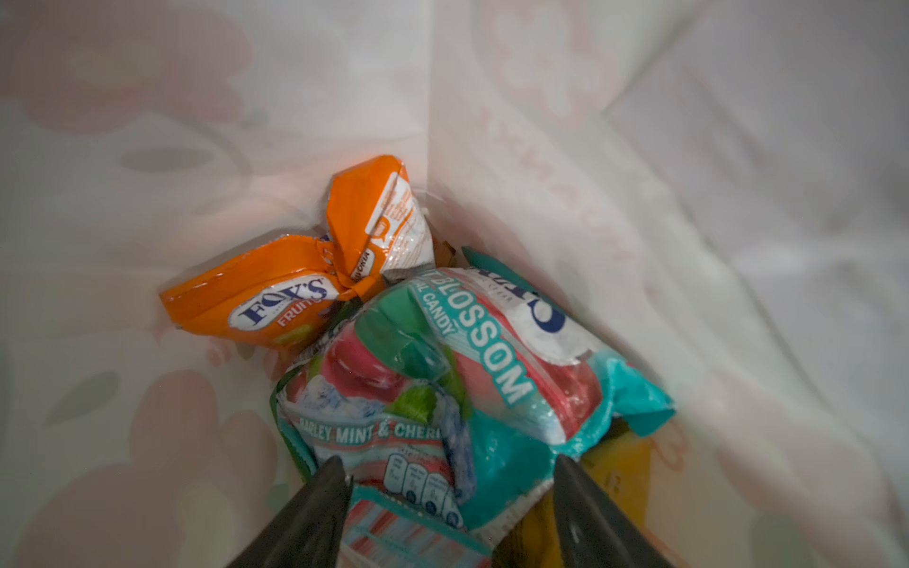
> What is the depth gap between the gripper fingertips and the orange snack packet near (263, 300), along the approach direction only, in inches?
roughly 2.0 in
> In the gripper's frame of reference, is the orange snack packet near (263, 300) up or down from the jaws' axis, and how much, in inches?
1.0 in up
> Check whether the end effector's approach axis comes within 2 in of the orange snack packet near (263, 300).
no
